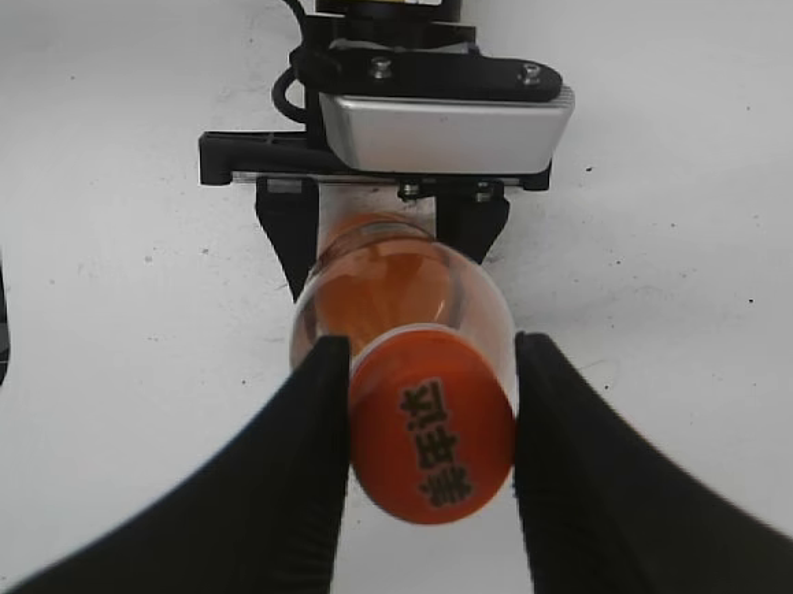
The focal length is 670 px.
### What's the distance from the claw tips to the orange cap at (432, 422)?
The gap is 19 millimeters.

